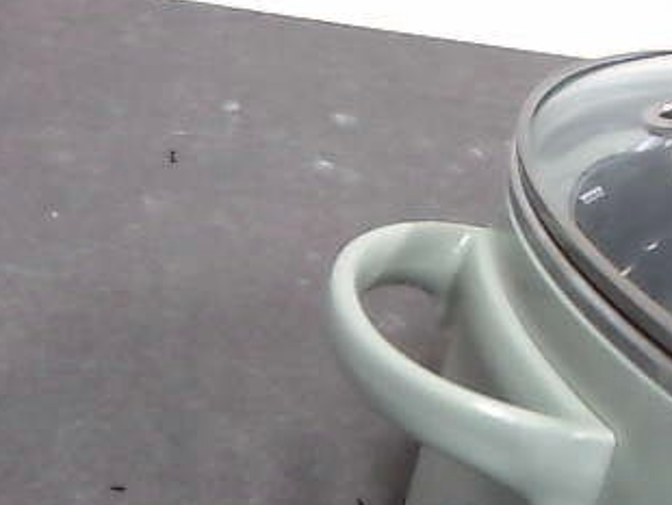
Q1. Please tell me the depth of the spot at (109, 501) as seen from the camera. Use cm.
A1. roughly 29.4 cm

Q2. what is distance of the spot at (560, 488) to the camera
Use cm.
A2. roughly 16.9 cm

Q3. Distance of the spot at (31, 191) from the lens, in cm?
A3. roughly 45.9 cm

Q4. between the spot at (14, 68) and the spot at (287, 395) which is further from camera
A4. the spot at (14, 68)

Q5. Compute the depth of the spot at (345, 27) in camera coordinates. Use cm.
A5. roughly 76.6 cm

Q6. Please verify whether the lens is less than 20 cm from the spot at (183, 185).
A6. nope

